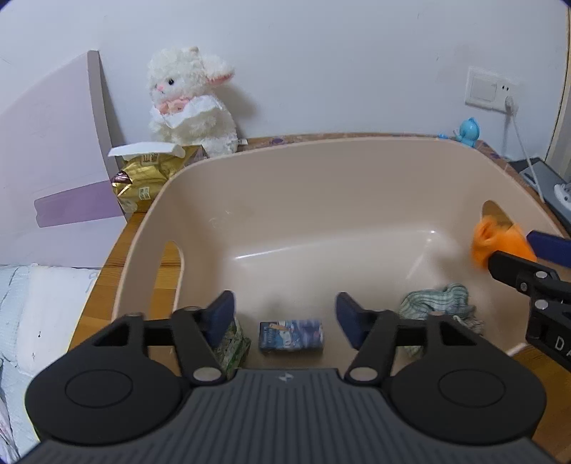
Give the pixel coordinates of a gold packet. Format: JSON
=> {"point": [150, 175]}
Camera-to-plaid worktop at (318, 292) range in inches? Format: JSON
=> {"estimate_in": null}
Do you have the white plush rabbit in sight? Format: JSON
=> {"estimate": true}
Is the small cartoon-printed box at (291, 337) less than 3.9 inches away from where the picture was taken? Format: JSON
=> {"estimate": false}
Out of the point at (481, 166) and the point at (83, 177), which is closer in? Format: JSON
=> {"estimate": "point at (481, 166)"}
